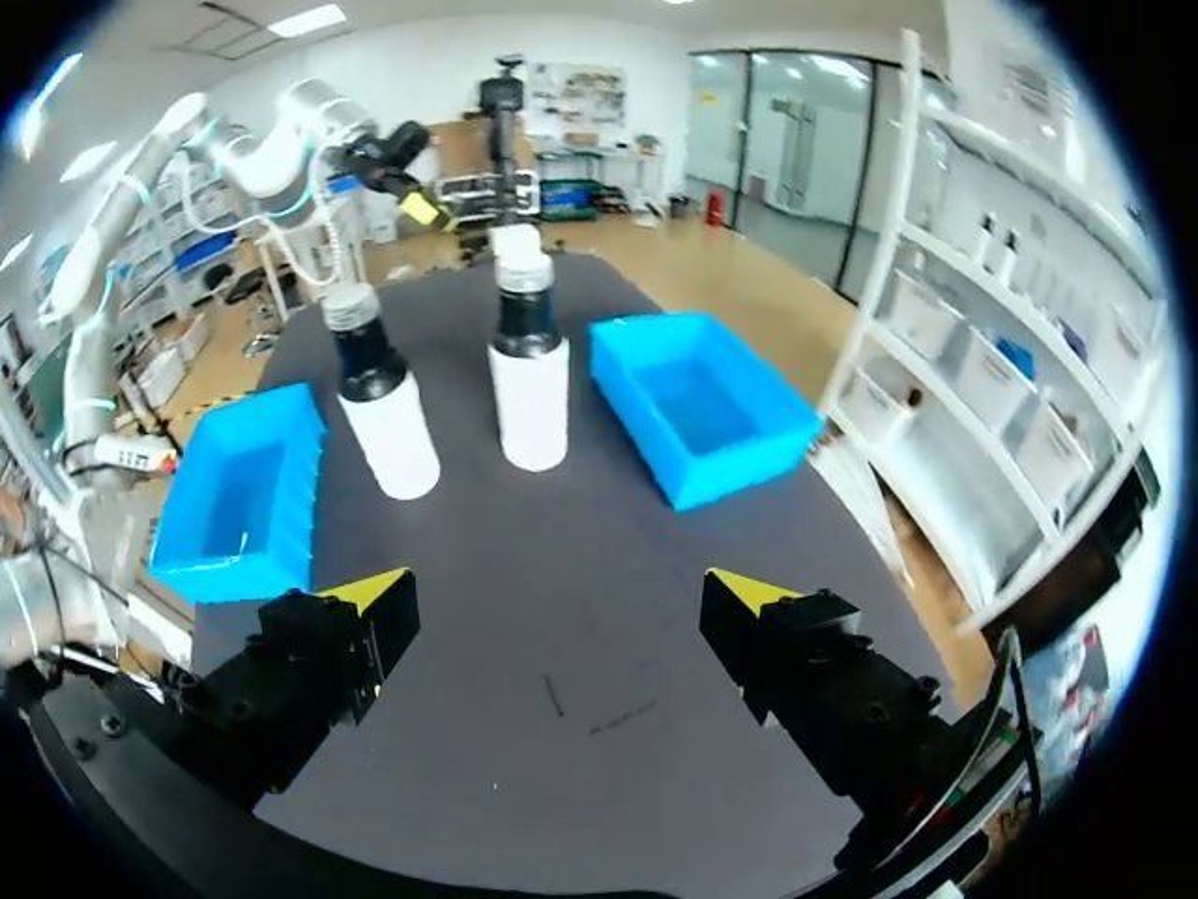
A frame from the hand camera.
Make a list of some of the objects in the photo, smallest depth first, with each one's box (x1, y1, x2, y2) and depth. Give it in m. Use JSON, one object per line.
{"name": "white and black bottle", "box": [320, 283, 440, 500], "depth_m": 0.263}
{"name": "white and black bottle", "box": [489, 225, 569, 472], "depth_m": 0.294}
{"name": "blue plastic bin", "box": [590, 313, 822, 511], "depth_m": 0.437}
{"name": "white storage bin", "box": [839, 369, 915, 446], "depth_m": 1.160}
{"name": "cardboard box", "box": [431, 118, 535, 178], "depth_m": 3.012}
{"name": "red fire extinguisher", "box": [706, 191, 724, 227], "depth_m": 3.565}

